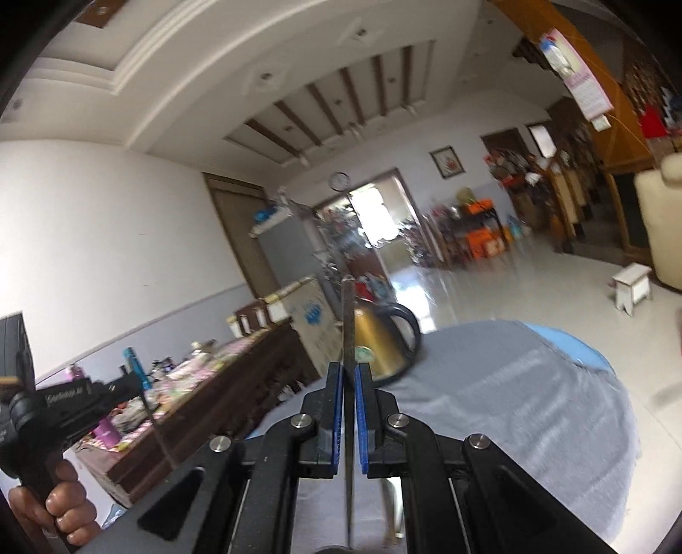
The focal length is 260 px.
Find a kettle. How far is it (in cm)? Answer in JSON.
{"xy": [380, 341], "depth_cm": 63.3}
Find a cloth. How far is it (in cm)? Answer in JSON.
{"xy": [515, 395], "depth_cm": 37.8}
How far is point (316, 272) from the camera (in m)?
3.185
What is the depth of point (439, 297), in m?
3.050
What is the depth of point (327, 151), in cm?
403.9
